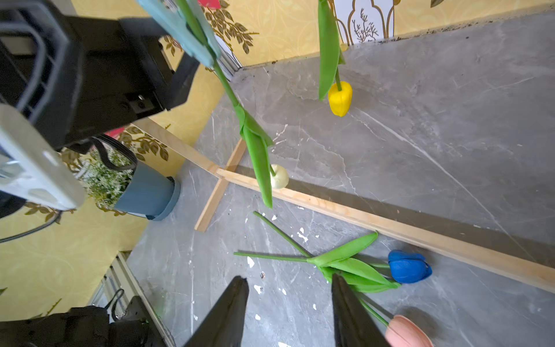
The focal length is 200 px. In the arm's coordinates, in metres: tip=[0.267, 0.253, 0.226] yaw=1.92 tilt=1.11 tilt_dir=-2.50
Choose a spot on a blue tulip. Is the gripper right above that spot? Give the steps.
Blue tulip: pixel (408, 267)
Spot straight below the gripper: (368, 301)
Error right in the picture ≈ 0.056 m
Error up in the picture ≈ 0.029 m
Picture right, in the arm's axes = (cos(yaw), sin(yaw)) = (cos(1.92), sin(1.92)) = (-0.342, 0.940)
Picture up, in the arm's axes = (-sin(yaw), cos(yaw)) = (-0.940, -0.342)
Move = error right · picture right + error up · picture up = 0.056 · (-0.342, 0.940) + 0.029 · (-0.940, -0.342) = (-0.046, 0.043) m
Goal = tip + move = (0.267, 0.253) + (-0.046, 0.043) = (0.221, 0.296) m
Distance to move = √((-0.046)² + 0.043²) = 0.063 m
Lined up (within 0.02 m)? 0.063 ≥ 0.02, so no
